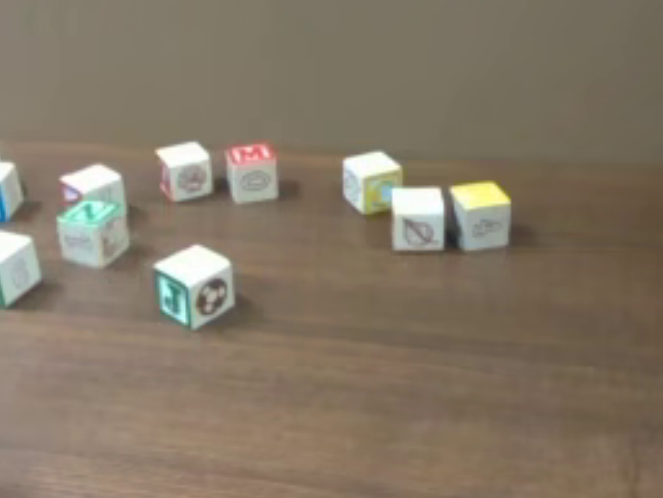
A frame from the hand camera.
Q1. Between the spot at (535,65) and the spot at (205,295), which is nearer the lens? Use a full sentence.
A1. Of the spot at (535,65) and the spot at (205,295), the one nearer the lens is the spot at (205,295).

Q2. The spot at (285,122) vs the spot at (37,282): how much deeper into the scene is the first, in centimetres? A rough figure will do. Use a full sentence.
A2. Along the optical axis, the spot at (285,122) is offset behind the spot at (37,282) by 15 cm.

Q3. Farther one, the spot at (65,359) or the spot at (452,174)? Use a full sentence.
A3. Comparing how far the spot at (65,359) and the spot at (452,174) are from the camera, the farther is the spot at (452,174).

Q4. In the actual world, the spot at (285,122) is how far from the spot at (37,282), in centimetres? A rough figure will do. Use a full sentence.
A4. The direct distance between the spot at (285,122) and the spot at (37,282) works out to 23 cm.

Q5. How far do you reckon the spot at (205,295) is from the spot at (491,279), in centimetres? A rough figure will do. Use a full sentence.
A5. The vector from the spot at (205,295) to the spot at (491,279) has a length of 16 cm.

